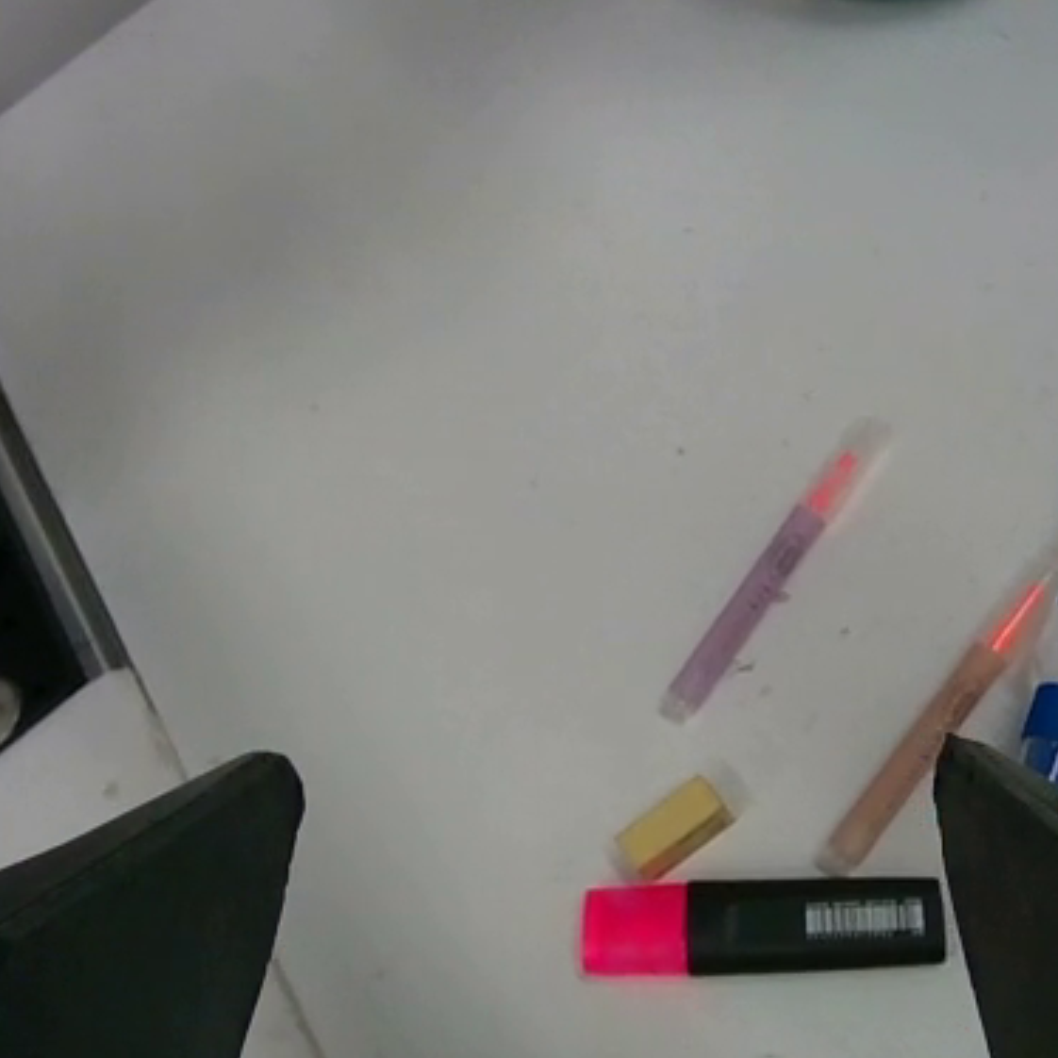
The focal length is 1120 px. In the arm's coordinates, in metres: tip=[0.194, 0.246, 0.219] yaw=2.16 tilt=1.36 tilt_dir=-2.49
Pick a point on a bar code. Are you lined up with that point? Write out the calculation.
Bar code: pixel (878, 917)
Where the gripper would land if it went straight down: (822, 997)
Error right in the image ≈ 0.019 m
Error up in the image ≈ 0.019 m
Image right, in the arm's axes = (cos(yaw), sin(yaw)) = (cos(2.16), sin(2.16)) = (-0.556, 0.831)
Image up, in the arm's axes = (-sin(yaw), cos(yaw)) = (-0.831, -0.556)
Move = error right * image right + error up * image up = 0.019 * (-0.556, 0.831) + 0.019 * (-0.831, -0.556) = (-0.026, 0.005) m
New position = tip + move = (0.194, 0.246) + (-0.026, 0.005) = (0.168, 0.251) m
Length of the move = sqrt((-0.026)^2 + 0.005^2) = 0.026 m
Lined up (within 0.02 m)? 0.026 >= 0.02, so no
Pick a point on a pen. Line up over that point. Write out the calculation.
Pen: pixel (838, 476)
Where the gripper would land if it went straight down: (822, 997)
Error right in the image ≈ 0.020 m
Error up in the image ≈ 0.168 m
Image right, in the arm's axes = (cos(yaw), sin(yaw)) = (cos(2.16), sin(2.16)) = (-0.556, 0.831)
Image up, in the arm's axes = (-sin(yaw), cos(yaw)) = (-0.831, -0.556)
Move = error right * image right + error up * image up = 0.020 * (-0.556, 0.831) + 0.168 * (-0.831, -0.556) = (-0.151, -0.077) m
New position = tip + move = (0.194, 0.246) + (-0.151, -0.077) = (0.043, 0.169) m
Length of the move = sqrt((-0.151)^2 + (-0.077)^2) = 0.169 m
Lined up before the move (within 0.02 m)? 0.169 >= 0.02, so no
